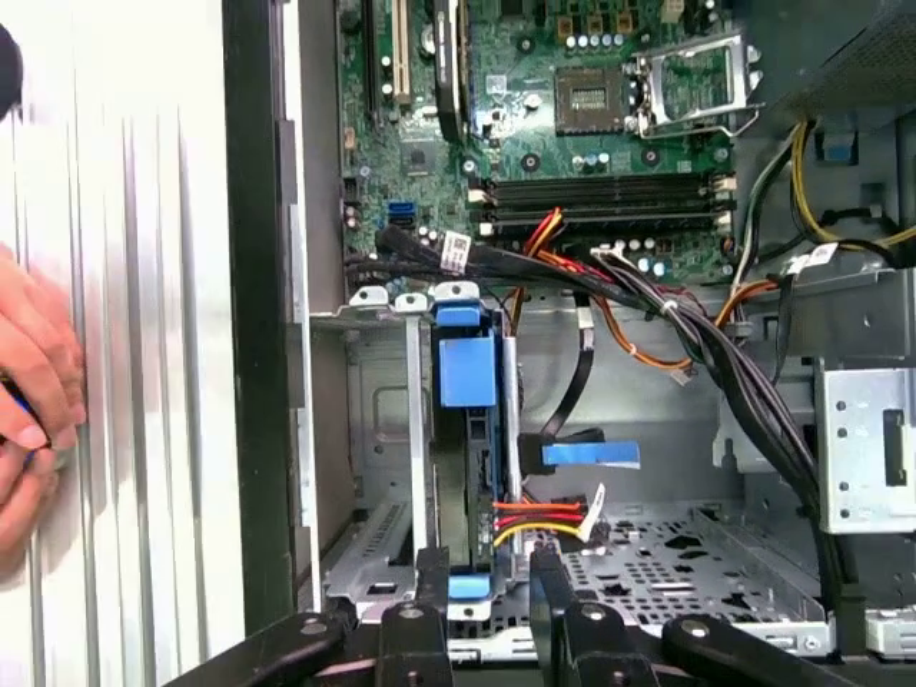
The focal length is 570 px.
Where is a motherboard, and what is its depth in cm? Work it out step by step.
Position in the image: (491, 110)
Edges: (342, 141), (729, 141)
Size in pixels = 729 − 342 = 387 px
Real size ≈ 24.2 cm
Distance from the camera = focal length × real size / size in pixels = 570 × 24.2 / 387 = 35.6 cm
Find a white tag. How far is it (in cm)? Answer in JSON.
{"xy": [455, 246], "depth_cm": 28.4}
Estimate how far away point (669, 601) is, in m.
0.25
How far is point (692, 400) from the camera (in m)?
0.37
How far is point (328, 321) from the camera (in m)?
0.25
